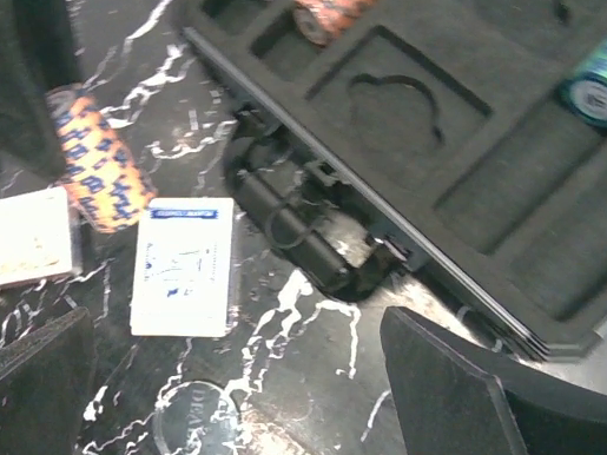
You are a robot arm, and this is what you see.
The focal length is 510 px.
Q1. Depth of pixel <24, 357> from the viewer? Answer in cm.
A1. 9.5 centimetres

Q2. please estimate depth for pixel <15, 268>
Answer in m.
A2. 0.354 metres

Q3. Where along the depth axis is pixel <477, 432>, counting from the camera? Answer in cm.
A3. 9.1 centimetres

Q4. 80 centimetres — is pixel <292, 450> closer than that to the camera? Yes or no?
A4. yes

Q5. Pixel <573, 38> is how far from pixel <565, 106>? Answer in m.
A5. 0.038 metres

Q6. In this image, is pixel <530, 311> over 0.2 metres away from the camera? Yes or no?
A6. yes

